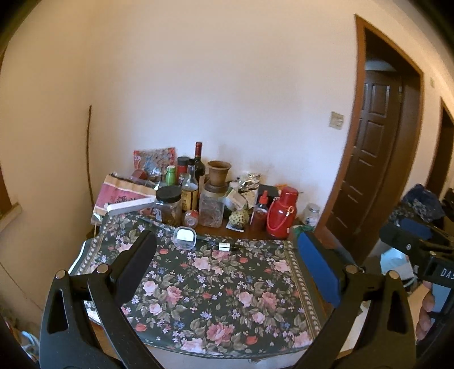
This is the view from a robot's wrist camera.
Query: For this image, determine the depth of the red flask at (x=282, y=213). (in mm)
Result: 581mm.
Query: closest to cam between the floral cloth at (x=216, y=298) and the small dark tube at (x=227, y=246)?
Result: The floral cloth is the nearer one.
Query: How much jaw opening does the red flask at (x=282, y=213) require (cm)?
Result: Just about 10.3cm.
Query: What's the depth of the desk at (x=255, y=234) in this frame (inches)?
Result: The camera is 25.3in from the desk at (x=255, y=234).
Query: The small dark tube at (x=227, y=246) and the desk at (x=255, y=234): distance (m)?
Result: About 0.151m.
